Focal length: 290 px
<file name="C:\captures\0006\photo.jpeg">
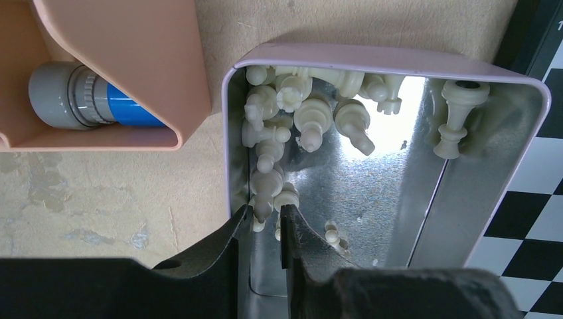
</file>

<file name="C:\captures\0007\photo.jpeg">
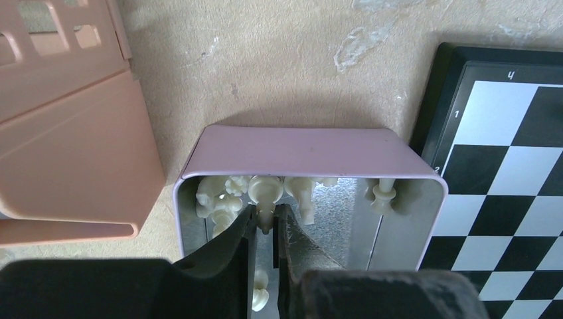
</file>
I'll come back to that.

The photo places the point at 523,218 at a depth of 17.6 cm.
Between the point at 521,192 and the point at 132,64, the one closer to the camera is the point at 132,64.
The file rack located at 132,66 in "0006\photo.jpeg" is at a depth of 8.7 cm.
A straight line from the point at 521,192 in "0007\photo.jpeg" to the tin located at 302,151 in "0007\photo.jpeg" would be 13.9 cm long.
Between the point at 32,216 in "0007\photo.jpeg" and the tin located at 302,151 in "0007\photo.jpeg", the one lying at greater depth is the tin located at 302,151 in "0007\photo.jpeg".
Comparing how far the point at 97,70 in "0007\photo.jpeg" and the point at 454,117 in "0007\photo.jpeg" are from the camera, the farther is the point at 454,117 in "0007\photo.jpeg".
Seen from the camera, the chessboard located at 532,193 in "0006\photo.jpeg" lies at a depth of 15.2 cm.
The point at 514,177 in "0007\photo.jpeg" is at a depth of 16.1 cm.
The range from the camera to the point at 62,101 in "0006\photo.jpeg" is 12.6 cm.
